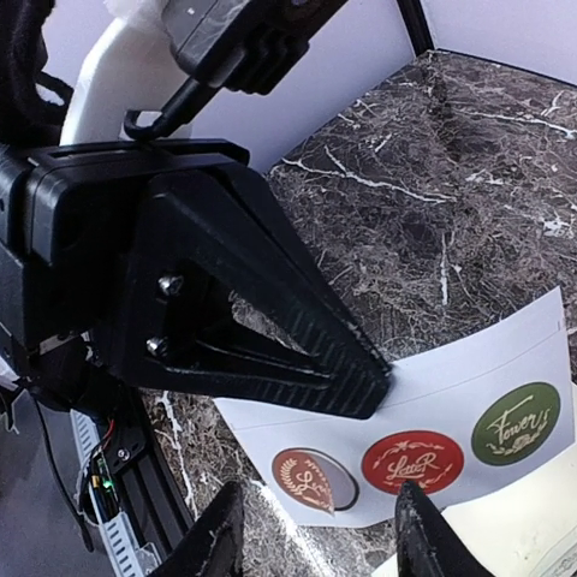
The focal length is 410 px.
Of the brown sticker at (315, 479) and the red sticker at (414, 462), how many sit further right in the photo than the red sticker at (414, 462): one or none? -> none
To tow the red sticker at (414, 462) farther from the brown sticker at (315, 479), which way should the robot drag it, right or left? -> right
